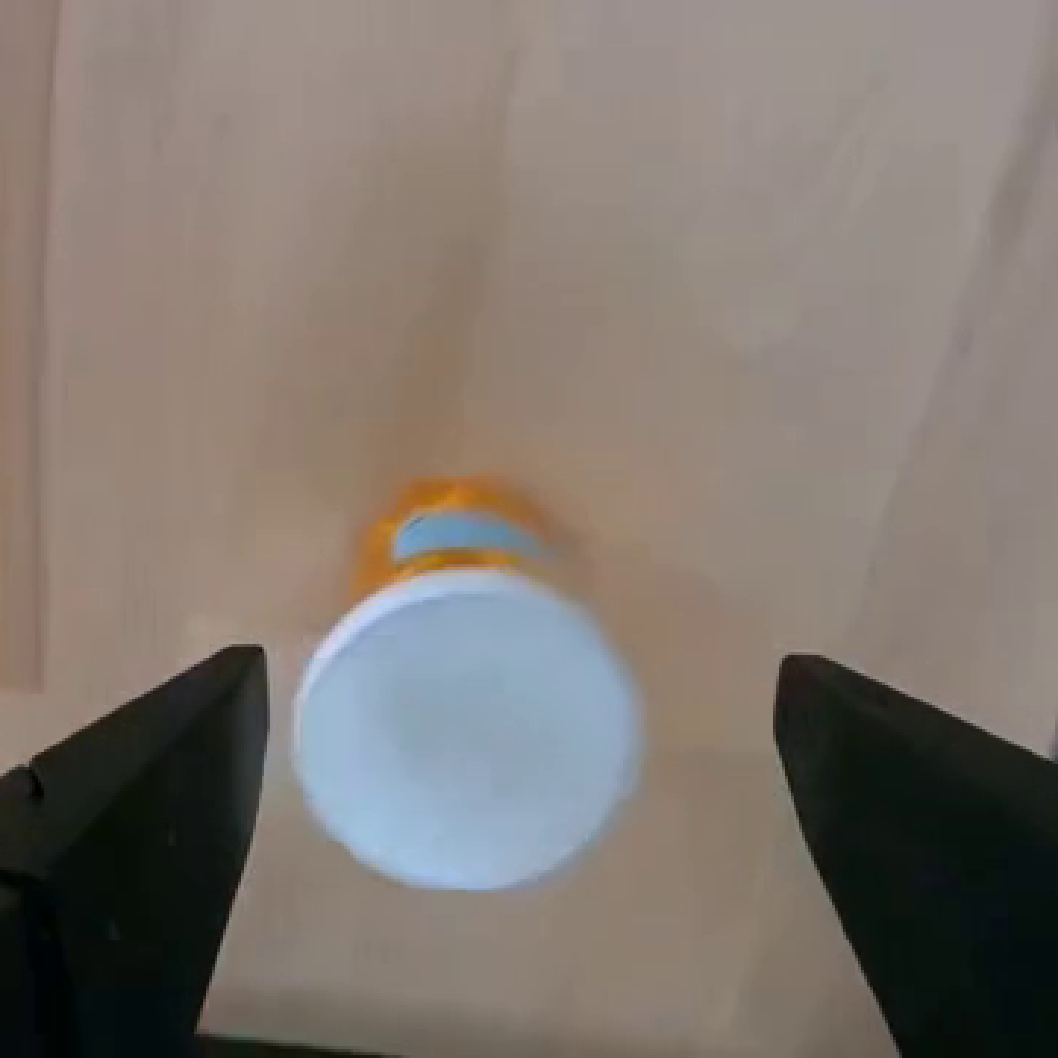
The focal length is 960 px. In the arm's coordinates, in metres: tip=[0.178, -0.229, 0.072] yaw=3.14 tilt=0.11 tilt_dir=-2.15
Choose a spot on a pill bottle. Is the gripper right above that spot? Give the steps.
Pill bottle: pixel (465, 715)
Where the gripper would land: (521, 656)
Error right in the image ~ -0.007 m
Error up in the image ~ -0.008 m
Image right, in the arm's axes = (cos(yaw), sin(yaw)) = (cos(3.14), sin(3.14)) = (-1.000, 0.002)
Image up, in the arm's axes = (-sin(yaw), cos(yaw)) = (-0.002, -1.000)
Move = error right * image right + error up * image up = -0.007 * (-1.000, 0.002) + (-0.008) * (-0.002, -1.000) = (0.007, 0.008) m
New position = tip + move = (0.178, -0.229) + (0.007, 0.008) = (0.185, -0.221) m
Length of the move = sqrt(0.007**2 + 0.008**2) = 0.011 m
Lined up (within 0.02 m)? 0.011 < 0.02, so yes
